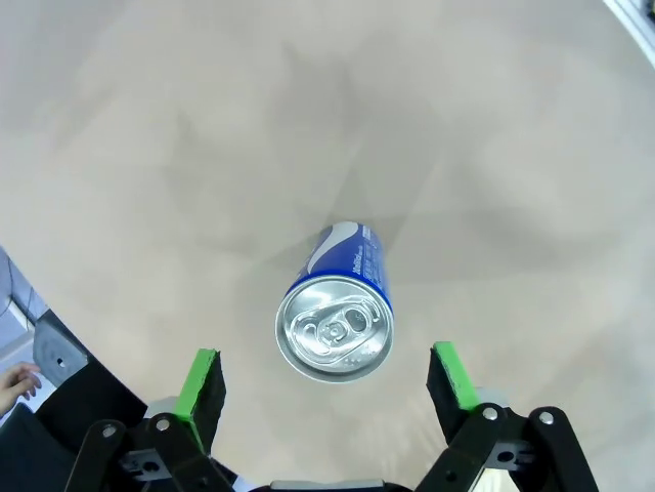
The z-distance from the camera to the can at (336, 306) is 6.0 inches.
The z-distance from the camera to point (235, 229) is 11.2 inches.
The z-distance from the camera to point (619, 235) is 10.0 inches.
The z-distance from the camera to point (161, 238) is 11.6 inches.
